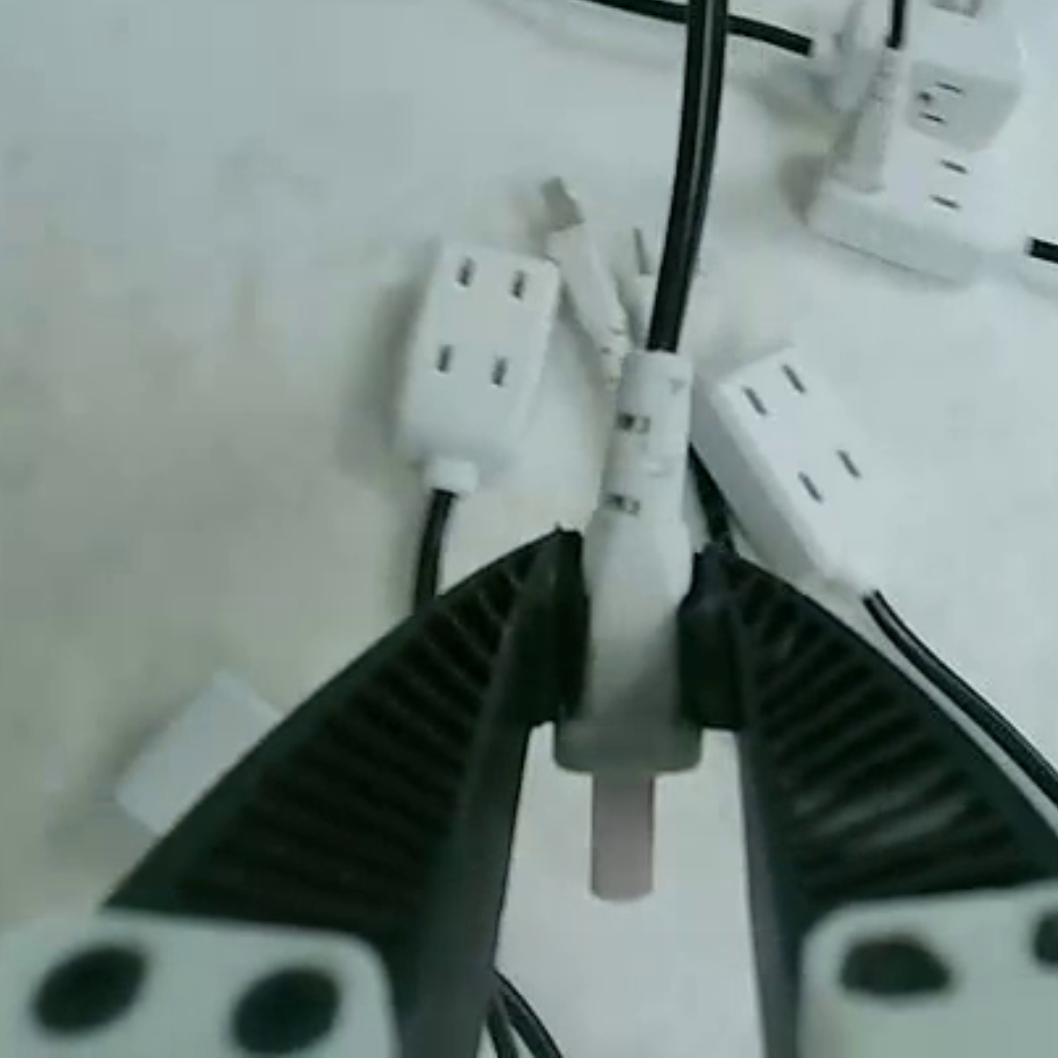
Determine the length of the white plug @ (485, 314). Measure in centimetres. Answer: 5.6 cm
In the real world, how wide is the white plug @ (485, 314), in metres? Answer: 0.028 m
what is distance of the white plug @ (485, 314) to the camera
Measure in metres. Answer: 0.263 m
